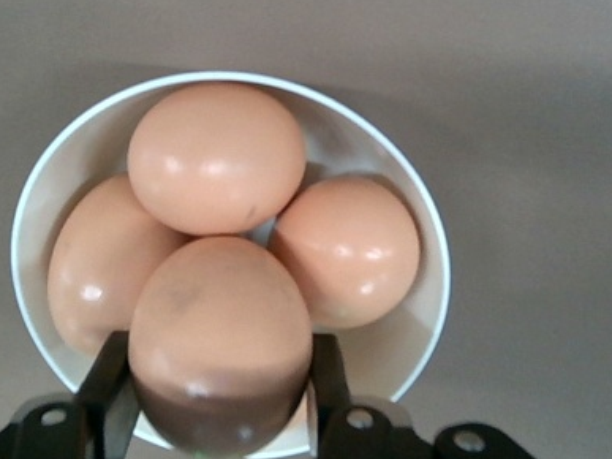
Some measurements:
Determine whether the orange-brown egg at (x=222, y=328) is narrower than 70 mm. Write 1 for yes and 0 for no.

1

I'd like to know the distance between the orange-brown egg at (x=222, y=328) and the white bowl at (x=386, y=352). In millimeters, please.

64

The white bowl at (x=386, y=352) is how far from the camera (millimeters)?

178

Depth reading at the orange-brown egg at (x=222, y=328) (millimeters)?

137

